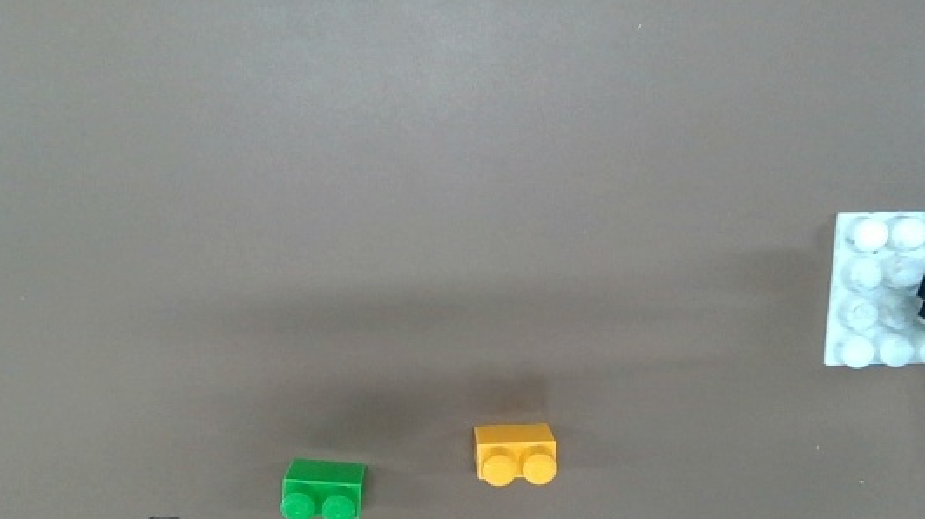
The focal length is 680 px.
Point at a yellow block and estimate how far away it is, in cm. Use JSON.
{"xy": [518, 455], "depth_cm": 53.2}
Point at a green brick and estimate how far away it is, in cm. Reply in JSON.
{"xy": [326, 490], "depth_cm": 53.3}
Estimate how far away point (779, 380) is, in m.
0.564
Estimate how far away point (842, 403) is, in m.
0.569
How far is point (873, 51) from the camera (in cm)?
51.4
